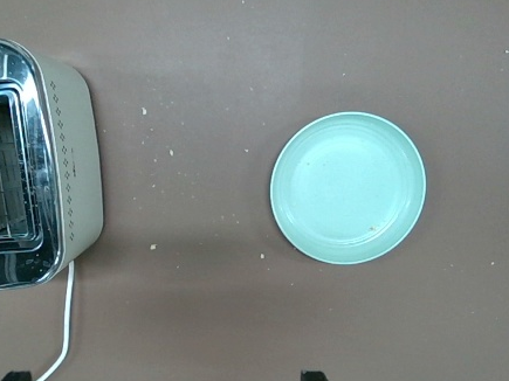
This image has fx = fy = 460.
Give me the width of the blue plate at x=348, y=180, please.
0.197 metres.

Roughly how far is the blue plate at x=348, y=180 from the toaster at x=22, y=104 in the actual scene?
0.406 metres.

Now determine: the toaster at x=22, y=104 or the blue plate at x=348, y=180, which is farther from the camera?
The blue plate.

